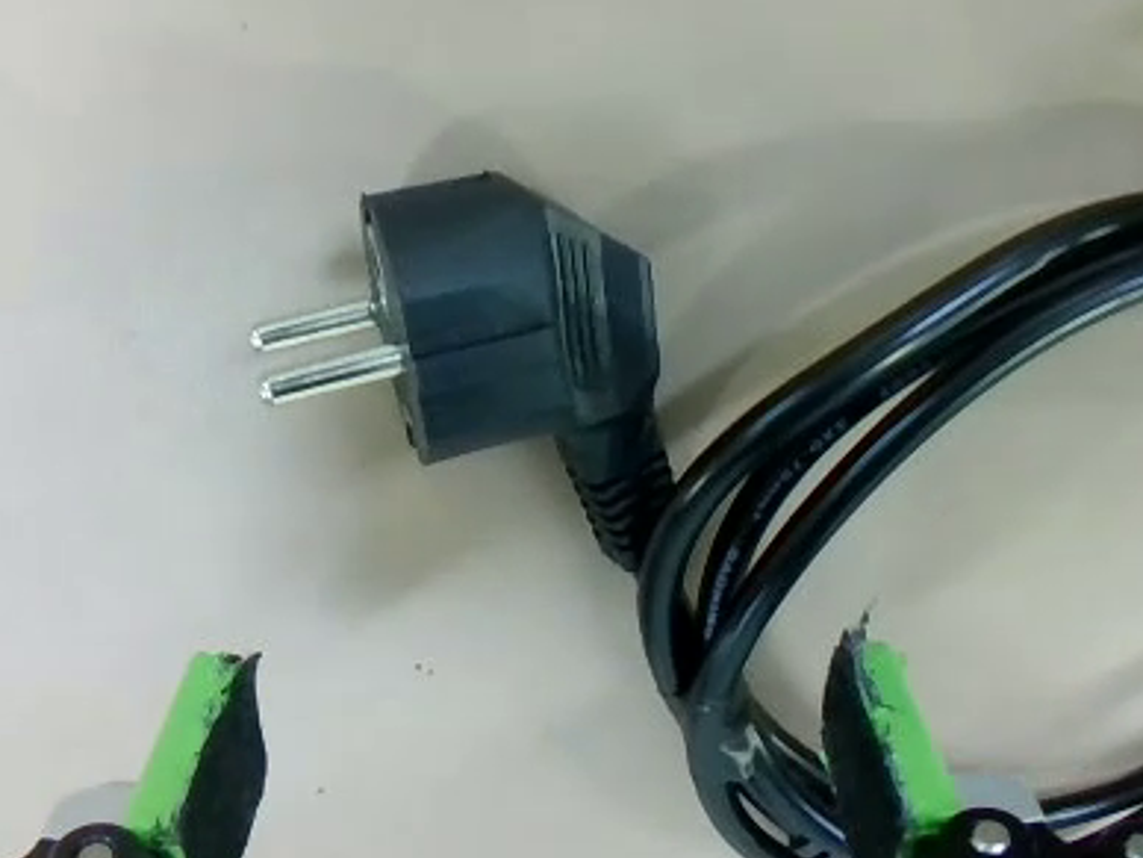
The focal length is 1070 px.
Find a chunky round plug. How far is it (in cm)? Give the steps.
Pixel: (511, 319)
Edge pixels: (442, 458), (559, 204)
Size in pixels = sqrt((559 - 442)^2 + (458 - 204)^2) = 280 px
True size: about 3.8 cm
Depth = focal length * true size / size in pixels = 1070 * 3.8 / 280 = 14.5 cm
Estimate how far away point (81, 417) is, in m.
0.167
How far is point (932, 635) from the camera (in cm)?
17.9
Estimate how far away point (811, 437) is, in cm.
15.1
